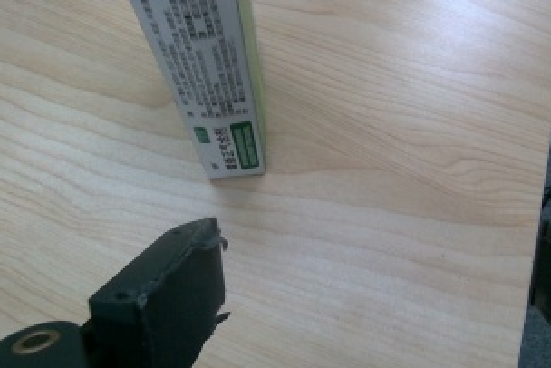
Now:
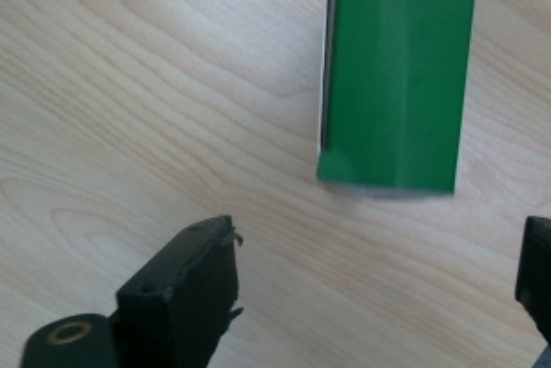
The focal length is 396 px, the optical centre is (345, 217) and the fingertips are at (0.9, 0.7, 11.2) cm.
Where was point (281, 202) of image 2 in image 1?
[161, 205]
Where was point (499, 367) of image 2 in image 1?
[480, 356]
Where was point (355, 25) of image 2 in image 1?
out of view
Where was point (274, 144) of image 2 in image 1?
[150, 149]
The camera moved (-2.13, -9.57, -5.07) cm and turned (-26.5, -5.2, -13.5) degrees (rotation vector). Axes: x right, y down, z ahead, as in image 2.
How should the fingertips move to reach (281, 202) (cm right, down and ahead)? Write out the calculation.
Match in image 1: (161, 205)
Lens distortion: small
With the camera's turn undone = (161, 205) rotated by (26.5, 5.2, 13.5) degrees = (210, -36)
Parallax in y = -36 - 202 = -238 px
Pixels from centre = -36 - 217 = -253 px
Depth = (focal length * move down - pixels from centre * move ahead) / parallax = (396 * (-9.57) - (-253) * (-5.07)) / (-238) = (-3789.72 - 1282.71) / (-238) = -5072.43 / (-238) = 21.3 cm
Right of the camera = (x - centre x) * depth / focal length = (281 - 345) * 21.3 / 396 = -3.4 cm
Down from the camera = (y - centre y) * depth / focal length = (202 - 217) * 21.3 / 396 = -0.8 cm
From the fingertips = (right, down, depth) - fingertips = (-3.4, -0.8, 21.3) - (0.9, 0.7, 11.2) = (-4.3, -1.5, 10.1) cm
Would closing now pinch that exact spot? no
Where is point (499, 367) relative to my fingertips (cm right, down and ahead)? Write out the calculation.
Match in image 1: (480, 356)
Lens distortion: small
With the camera's turn undone = (480, 356) rotated by (26.5, 5.2, 13.5) degrees = (497, 201)
Parallax in y = 201 - 367 = -166 px
Pixels from centre = 201 - 217 = -16 px
Depth = (focal length * move down - pixels from centre * move ahead) / parallax = (396 * (-9.57) - (-16) * (-5.07)) / (-166) = (-3789.72 - 81.12) / (-166) = -3870.84 / (-166) = 23.3 cm
Right of the camera = (x - centre x) * depth / focal length = (499 - 345) * 23.3 / 396 = 9.1 cm
Down from the camera = (y - centre y) * depth / focal length = (367 - 217) * 23.3 / 396 = 8.8 cm
From the fingertips = (right, down, depth) - fingertips = (9.1, 8.8, 23.3) - (0.9, 0.7, 11.2) = (8.2, 8.1, 12.1) cm
Would closing now pinch that exact spot? no
